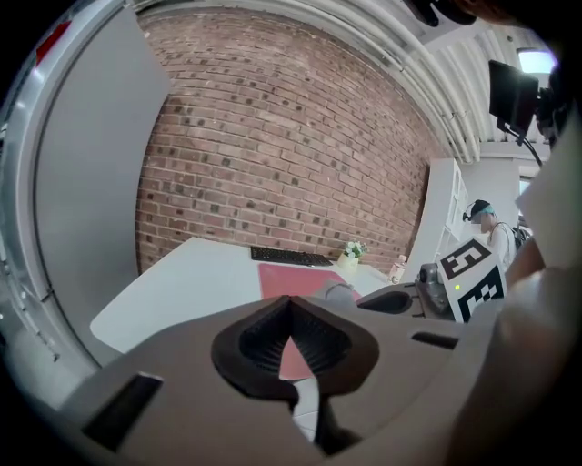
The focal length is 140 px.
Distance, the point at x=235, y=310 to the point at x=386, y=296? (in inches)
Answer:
7.8
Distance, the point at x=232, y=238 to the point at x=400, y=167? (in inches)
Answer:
54.0
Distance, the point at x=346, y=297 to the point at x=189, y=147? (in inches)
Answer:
32.3
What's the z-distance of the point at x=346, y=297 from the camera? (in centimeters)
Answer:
15.4
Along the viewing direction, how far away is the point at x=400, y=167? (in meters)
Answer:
0.901
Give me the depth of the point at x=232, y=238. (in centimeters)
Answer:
68.3
